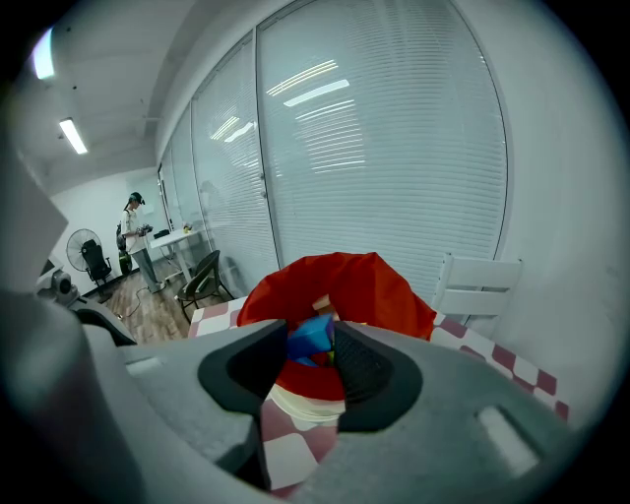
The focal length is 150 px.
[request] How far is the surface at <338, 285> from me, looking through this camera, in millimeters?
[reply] Roughly 232 mm.
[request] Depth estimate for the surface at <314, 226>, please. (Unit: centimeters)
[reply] Roughly 73.9 cm.
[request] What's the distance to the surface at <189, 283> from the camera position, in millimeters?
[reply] Roughly 977 mm.
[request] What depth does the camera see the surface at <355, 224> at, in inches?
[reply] Roughly 24.6 in.
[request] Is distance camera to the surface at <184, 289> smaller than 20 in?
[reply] No.
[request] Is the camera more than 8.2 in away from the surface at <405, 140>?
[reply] Yes.
